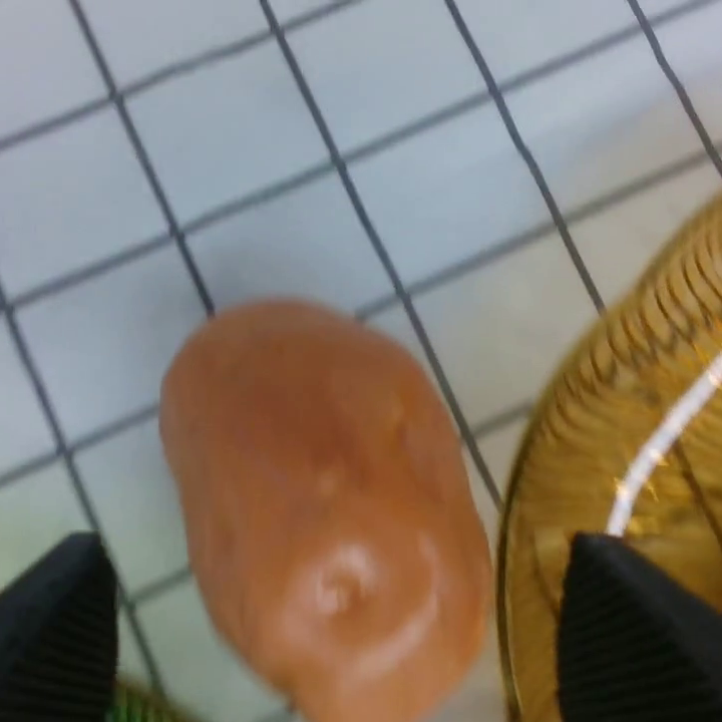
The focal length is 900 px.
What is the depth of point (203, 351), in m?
0.192
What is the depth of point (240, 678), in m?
0.220
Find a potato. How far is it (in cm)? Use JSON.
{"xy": [319, 501], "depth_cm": 17.2}
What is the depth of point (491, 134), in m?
0.248
